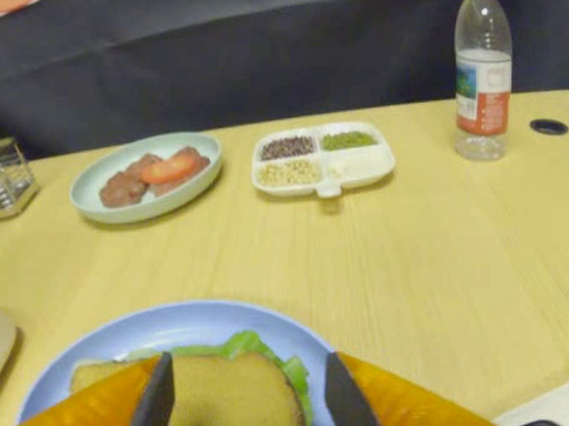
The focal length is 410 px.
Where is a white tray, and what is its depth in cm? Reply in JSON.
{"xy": [352, 168], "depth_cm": 42.7}
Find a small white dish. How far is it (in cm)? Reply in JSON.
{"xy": [163, 143], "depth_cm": 56.7}
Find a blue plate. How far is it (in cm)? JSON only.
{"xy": [179, 328], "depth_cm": 24.7}
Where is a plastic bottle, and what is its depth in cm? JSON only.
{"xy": [480, 21], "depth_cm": 33.4}
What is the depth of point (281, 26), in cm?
67.4
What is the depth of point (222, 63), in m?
0.710
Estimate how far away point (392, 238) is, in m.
0.329
